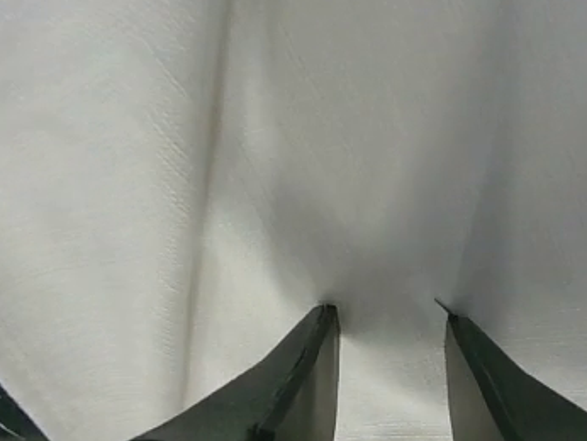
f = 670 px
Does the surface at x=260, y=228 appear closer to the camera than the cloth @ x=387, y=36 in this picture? no
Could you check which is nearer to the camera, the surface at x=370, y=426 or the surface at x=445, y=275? the surface at x=445, y=275
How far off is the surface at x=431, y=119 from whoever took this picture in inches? 4.8 in
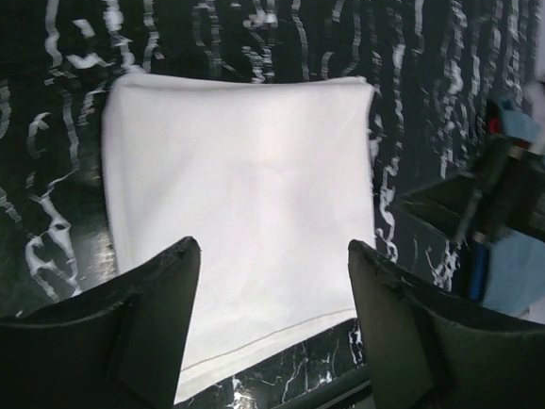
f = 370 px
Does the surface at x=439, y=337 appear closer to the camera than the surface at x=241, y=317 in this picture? yes
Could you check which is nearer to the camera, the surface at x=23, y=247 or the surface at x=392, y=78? the surface at x=23, y=247
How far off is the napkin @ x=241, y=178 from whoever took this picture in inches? 11.9 in
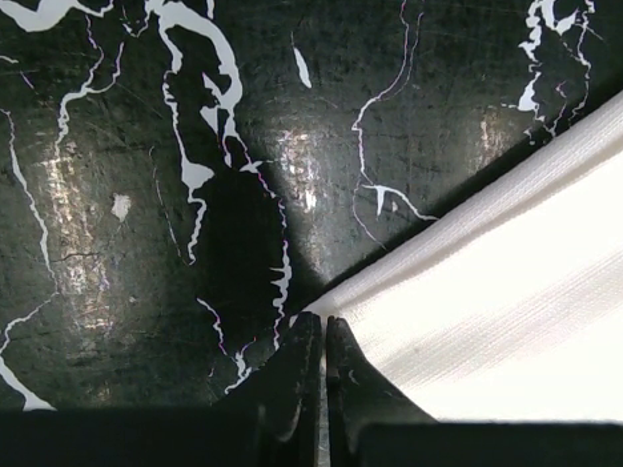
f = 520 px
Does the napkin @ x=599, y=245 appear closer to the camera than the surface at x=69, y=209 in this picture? no
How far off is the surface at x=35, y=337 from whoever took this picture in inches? 5.6 in
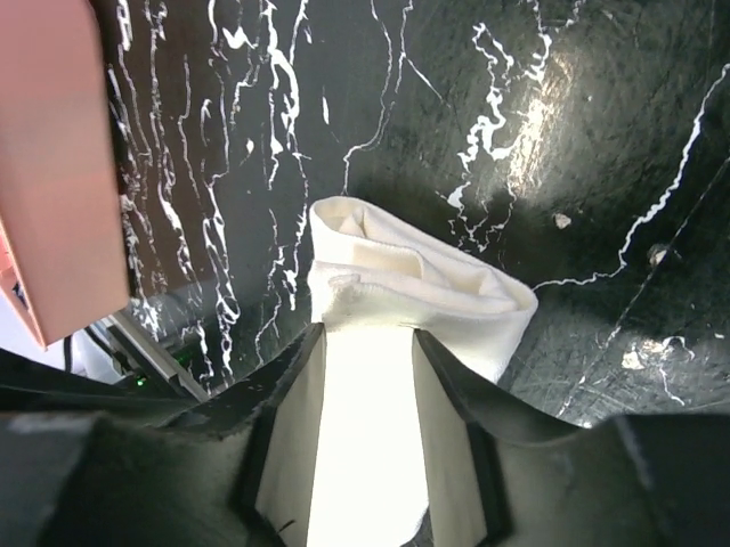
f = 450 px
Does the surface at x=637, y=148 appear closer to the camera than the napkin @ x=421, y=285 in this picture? yes
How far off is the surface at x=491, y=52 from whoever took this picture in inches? 5.1 in
